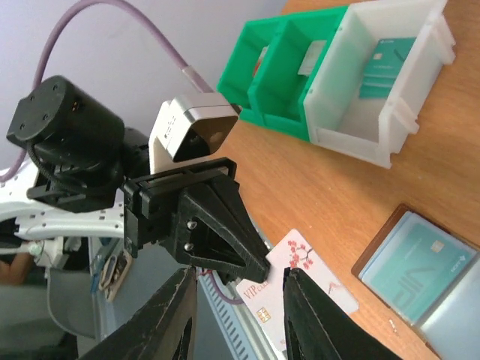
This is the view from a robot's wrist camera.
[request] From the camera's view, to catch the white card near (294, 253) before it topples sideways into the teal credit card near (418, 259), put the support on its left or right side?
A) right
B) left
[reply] A)
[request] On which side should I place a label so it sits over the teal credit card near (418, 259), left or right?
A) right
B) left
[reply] A)
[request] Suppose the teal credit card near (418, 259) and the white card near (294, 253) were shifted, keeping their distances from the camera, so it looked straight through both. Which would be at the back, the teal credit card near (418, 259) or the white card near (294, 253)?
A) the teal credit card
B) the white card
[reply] A)
